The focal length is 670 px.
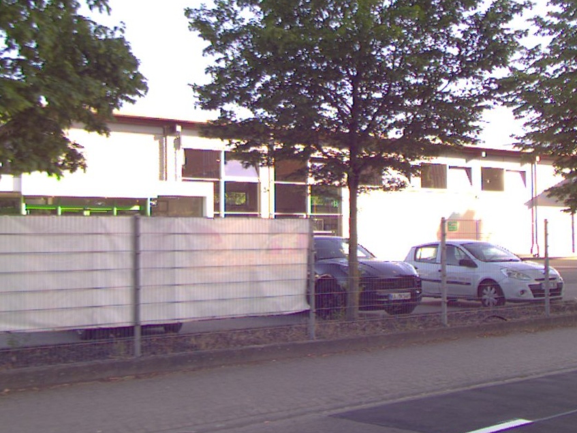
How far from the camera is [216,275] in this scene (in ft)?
27.7

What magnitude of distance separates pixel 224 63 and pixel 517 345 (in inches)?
224

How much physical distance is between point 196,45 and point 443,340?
5.35 m

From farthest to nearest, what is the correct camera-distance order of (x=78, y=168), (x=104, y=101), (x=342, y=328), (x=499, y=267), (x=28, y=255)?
(x=499, y=267)
(x=342, y=328)
(x=78, y=168)
(x=104, y=101)
(x=28, y=255)

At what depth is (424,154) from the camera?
39.8ft

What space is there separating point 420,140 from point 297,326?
14.1 feet

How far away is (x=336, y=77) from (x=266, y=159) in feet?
6.21

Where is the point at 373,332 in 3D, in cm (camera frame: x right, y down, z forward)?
(119, 157, 958)

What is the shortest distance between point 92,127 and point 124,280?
213cm

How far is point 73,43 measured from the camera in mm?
7264

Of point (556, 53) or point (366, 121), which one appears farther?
point (556, 53)

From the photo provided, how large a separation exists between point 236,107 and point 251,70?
695mm

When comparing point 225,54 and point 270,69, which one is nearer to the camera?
point 270,69

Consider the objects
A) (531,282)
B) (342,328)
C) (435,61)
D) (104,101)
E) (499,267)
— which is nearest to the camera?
(104,101)

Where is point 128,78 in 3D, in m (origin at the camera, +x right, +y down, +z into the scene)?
(-1.99, -1.65, 8.20)

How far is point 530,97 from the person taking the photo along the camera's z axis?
14.9 meters

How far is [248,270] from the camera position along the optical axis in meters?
8.71

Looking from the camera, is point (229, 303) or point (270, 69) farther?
point (270, 69)

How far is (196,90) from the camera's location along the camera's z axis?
32.8 ft

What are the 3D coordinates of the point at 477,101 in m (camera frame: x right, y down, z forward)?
(2.89, -1.71, 10.49)

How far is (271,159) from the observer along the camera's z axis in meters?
11.0

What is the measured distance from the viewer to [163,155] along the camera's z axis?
98.8 ft

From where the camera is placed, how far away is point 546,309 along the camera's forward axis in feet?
38.7
